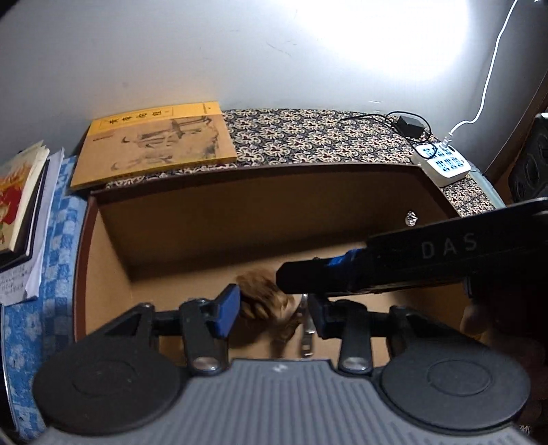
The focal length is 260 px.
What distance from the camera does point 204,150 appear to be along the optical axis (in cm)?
34.4

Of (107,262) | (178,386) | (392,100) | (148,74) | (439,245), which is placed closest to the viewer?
(178,386)

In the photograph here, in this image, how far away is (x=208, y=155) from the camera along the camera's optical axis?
0.338 meters

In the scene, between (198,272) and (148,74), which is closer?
(198,272)

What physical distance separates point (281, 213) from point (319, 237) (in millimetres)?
77

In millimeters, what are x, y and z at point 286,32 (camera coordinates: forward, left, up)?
(364, -6, 353)

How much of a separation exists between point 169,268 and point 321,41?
47.2 cm

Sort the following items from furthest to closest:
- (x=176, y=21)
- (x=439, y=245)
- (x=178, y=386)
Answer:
(x=176, y=21)
(x=439, y=245)
(x=178, y=386)

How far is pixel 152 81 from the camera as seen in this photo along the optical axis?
350 millimetres

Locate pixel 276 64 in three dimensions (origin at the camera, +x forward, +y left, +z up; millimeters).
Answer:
(413, 12, 309)

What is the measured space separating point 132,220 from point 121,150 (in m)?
0.216

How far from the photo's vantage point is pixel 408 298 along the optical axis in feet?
0.885

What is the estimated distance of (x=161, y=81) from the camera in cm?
35.8

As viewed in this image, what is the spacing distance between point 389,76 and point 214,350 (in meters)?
0.655

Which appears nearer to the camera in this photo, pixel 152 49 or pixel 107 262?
pixel 107 262

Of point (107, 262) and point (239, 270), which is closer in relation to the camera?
point (107, 262)

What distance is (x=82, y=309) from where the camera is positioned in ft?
0.336

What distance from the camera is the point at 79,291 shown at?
0.341 feet

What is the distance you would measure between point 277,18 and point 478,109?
2.816ft

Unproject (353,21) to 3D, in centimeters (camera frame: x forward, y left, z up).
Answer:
(37.1, -14.1, 41.1)

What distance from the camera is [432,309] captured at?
254 millimetres

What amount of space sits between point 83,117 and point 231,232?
0.392 m

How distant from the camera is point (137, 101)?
364 mm
